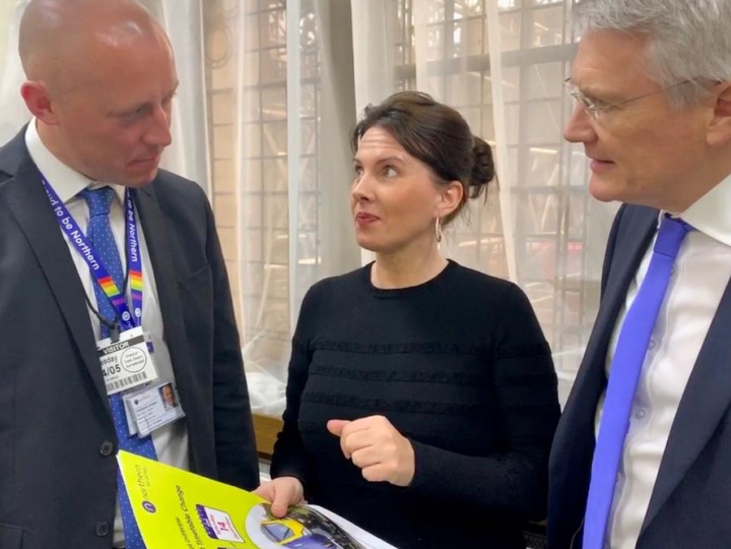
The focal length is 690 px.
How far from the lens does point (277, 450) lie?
1.47m

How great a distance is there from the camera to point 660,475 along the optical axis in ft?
2.91

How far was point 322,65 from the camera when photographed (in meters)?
2.02

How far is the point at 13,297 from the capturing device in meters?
1.11

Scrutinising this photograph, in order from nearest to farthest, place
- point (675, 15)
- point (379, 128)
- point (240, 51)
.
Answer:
point (675, 15) < point (379, 128) < point (240, 51)

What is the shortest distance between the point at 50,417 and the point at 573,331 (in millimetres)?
1187

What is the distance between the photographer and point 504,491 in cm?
122

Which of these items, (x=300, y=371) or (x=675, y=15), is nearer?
(x=675, y=15)

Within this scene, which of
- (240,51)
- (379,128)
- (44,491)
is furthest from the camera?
(240,51)

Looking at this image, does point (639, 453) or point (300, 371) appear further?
point (300, 371)

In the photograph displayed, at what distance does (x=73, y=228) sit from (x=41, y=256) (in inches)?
3.6

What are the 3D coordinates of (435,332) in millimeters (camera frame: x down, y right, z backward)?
(113, 134, -1323)

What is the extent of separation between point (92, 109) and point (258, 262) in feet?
3.63

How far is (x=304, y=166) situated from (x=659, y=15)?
1.34 m

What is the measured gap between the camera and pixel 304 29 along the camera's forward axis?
203 cm

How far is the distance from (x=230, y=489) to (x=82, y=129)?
26.0 inches

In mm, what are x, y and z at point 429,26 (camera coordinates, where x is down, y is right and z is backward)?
(-636, 166, -1760)

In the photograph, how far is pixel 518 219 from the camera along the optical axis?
173 cm

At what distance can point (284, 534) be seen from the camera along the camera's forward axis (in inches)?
43.6

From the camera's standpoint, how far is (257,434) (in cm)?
219

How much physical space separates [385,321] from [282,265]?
914mm

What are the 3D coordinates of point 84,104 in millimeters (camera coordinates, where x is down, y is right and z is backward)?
(-289, -477, -1167)

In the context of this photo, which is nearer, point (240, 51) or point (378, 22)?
point (378, 22)
